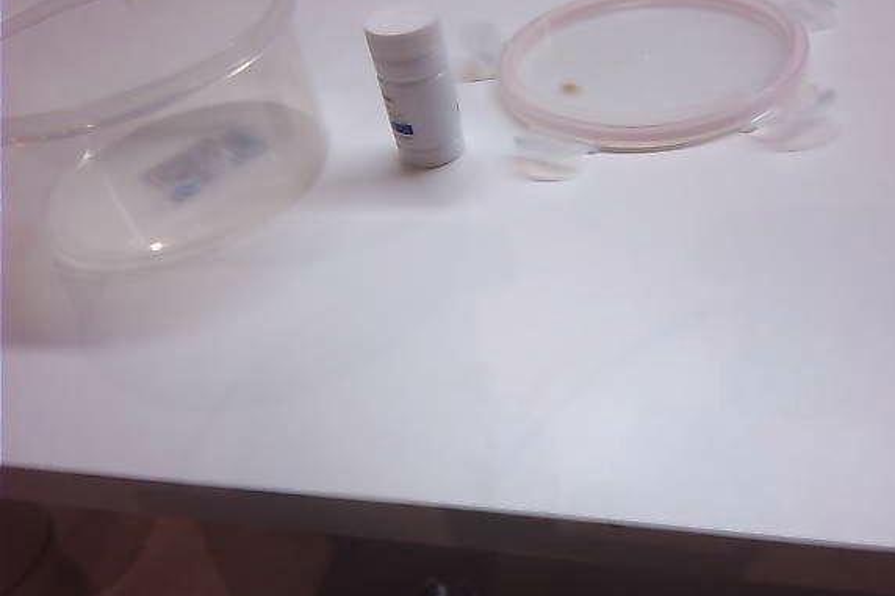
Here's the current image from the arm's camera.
If the lid were moved slightly rightward in the frame, would it get farther from the small white medicine bottle at (418, 88) in the image? Return JSON.
=> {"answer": "yes"}
If this photo were flipped vertically, which side of the lid would the small white medicine bottle at (418, 88) appear on, right or left? Return JSON.
=> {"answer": "left"}
